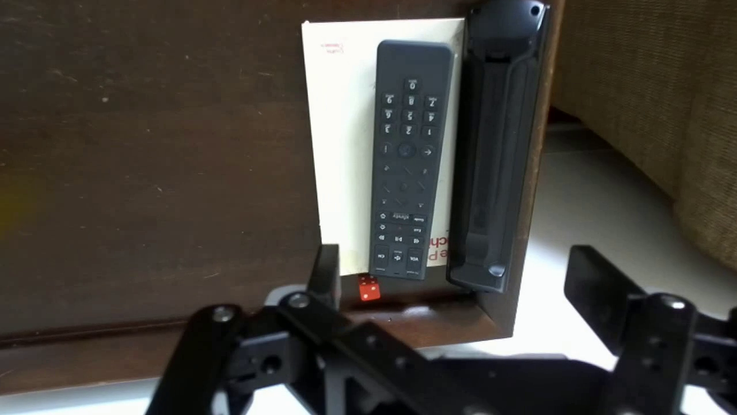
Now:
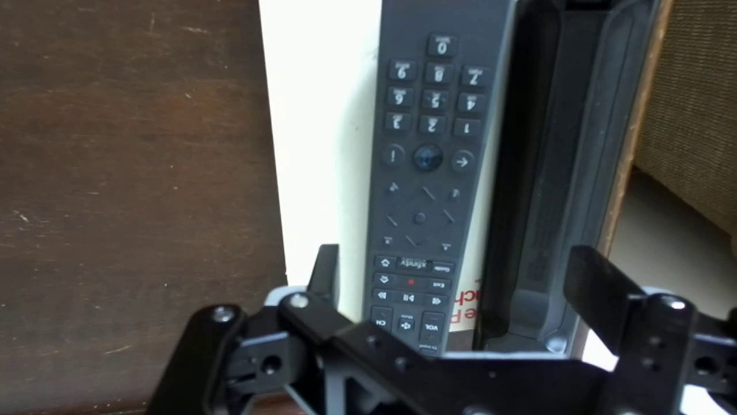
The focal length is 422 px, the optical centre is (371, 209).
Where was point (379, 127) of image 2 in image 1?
[377, 131]
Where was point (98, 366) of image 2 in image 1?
[198, 287]
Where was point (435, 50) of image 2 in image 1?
[408, 87]
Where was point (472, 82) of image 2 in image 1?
[431, 105]
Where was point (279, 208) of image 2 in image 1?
[315, 182]
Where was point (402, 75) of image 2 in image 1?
[389, 101]
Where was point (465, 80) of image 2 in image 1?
[427, 104]
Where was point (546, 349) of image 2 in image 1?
[489, 273]
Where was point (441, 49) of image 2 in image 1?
[412, 87]
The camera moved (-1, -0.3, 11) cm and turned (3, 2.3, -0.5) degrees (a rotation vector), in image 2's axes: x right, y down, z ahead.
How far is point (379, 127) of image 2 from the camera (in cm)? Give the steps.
Same point in image 1: (377, 131)
Lens distortion: small
Without the rotation = (377, 131) rotated by (-3, -2.3, 0.5) degrees = (361, 154)
Shift in y = 154 − 127 = 27 px
Pixels from centre = 154 − 209 = -55 px
Depth = (focal length × move down − pixels from centre × move ahead) ÷ shift = (422 × (-0.3) − (-55) × 11) ÷ 27 = (-126.6 − (-605)) ÷ 27 = 478.4 ÷ 27 = 17.7 cm
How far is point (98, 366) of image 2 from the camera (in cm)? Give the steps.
Same point in image 1: (198, 287)
Lens distortion: small
Without the rotation = (198, 287) rotated by (-3, -2.3, 0.5) degrees = (175, 310)
Shift in x = 175 − 98 = 77 px
Pixels from centre = 175 − 371 = -196 px
Depth = (focal length × move right − pixels from centre × move ahead) ÷ shift = (422 × (-1) − (-196) × 11) ÷ 77 = (-422 − (-2156)) ÷ 77 = 1734 ÷ 77 = 22.5 cm
